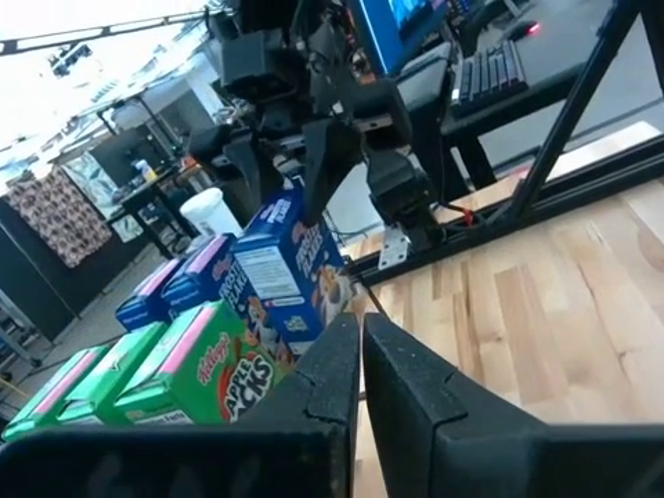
* **distance from camera to point (96,134) (feet):** 16.4
* **range point (346,340) to point (90,62) (feet):** 18.9
* **more distant: point (637,256) or point (89,271):** point (89,271)
* **point (90,62) distance from lens (feet):** 15.7
* **point (346,340) observed depth (feet):** 0.3
* **point (188,291) range from camera (feet):** 1.1
* **point (89,271) / point (188,291) distance (feet):** 19.4
* **point-to-point distance point (109,93)–point (637,256) (feet):** 18.2
